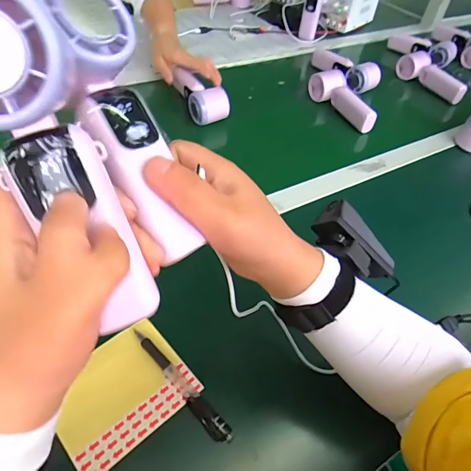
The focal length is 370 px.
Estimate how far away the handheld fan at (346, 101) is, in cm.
72.9
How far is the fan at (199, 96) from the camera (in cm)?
69.1
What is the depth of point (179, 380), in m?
0.354
